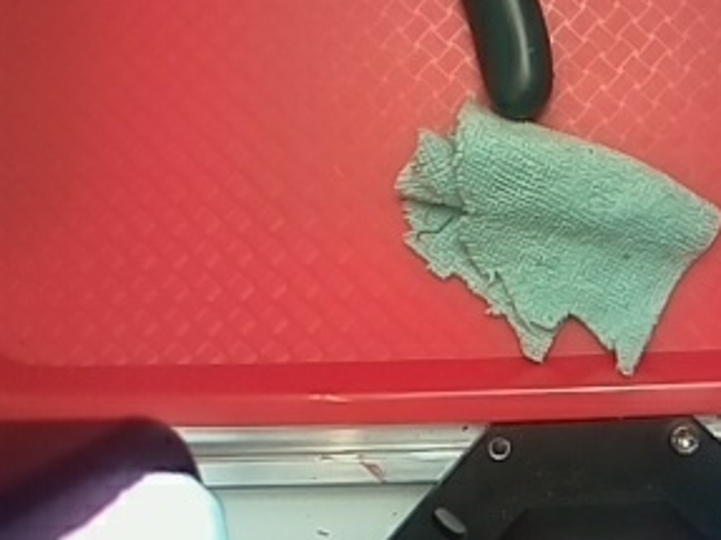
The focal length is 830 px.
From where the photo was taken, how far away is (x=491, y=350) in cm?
27.8

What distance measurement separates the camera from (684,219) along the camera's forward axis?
9.98 inches

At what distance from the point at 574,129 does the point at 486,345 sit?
78 millimetres

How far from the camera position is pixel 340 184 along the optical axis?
289 mm

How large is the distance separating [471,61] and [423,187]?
0.048 meters

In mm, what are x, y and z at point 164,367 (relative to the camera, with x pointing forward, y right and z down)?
(298, -67, 33)

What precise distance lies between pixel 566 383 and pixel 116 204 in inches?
6.52

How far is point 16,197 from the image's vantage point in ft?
1.008

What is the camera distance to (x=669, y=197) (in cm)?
25.3

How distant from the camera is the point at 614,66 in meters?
0.269

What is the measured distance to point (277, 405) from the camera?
277mm

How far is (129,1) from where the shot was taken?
0.980 feet

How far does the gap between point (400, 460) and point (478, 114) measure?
0.120m

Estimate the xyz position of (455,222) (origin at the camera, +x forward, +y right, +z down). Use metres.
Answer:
(0.275, 0.031, -0.015)

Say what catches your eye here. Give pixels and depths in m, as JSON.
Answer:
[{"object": "cloth", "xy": [561, 229], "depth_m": 0.260}]
